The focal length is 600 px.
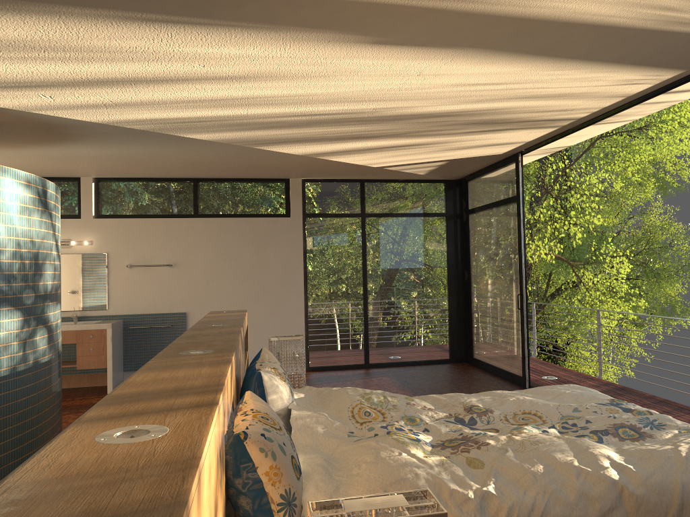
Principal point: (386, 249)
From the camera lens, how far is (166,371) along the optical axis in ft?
6.50

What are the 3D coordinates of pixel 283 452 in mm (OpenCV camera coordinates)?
(-320, 627, 1838)

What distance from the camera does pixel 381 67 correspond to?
8.14 ft

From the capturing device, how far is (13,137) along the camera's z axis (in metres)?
3.07

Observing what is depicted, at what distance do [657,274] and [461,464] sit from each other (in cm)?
1662

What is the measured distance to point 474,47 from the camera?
2.43m

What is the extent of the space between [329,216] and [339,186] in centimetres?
43

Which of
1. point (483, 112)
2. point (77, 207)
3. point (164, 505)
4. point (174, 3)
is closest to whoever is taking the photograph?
point (164, 505)

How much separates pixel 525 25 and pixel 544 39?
0.25 metres

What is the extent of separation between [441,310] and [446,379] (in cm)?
132

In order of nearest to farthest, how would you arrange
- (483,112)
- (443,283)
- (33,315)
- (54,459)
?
(54,459) < (33,315) < (483,112) < (443,283)

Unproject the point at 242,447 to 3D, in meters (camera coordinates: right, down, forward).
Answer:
(-0.41, 0.57, 1.70)

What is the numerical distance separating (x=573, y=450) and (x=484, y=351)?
5.23 m

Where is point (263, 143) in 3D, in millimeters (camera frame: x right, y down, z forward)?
(-733, -637, 3558)

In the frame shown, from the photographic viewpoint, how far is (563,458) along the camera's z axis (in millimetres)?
2102

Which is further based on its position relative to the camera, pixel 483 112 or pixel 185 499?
pixel 483 112

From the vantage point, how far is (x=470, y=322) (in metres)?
7.83

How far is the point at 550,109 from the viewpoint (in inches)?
163

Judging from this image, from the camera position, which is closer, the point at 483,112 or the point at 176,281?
the point at 483,112

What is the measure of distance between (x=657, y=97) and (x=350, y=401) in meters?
3.34

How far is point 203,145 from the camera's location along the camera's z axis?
137 inches

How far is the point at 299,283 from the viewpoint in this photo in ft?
24.7

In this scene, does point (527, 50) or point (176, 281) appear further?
point (176, 281)
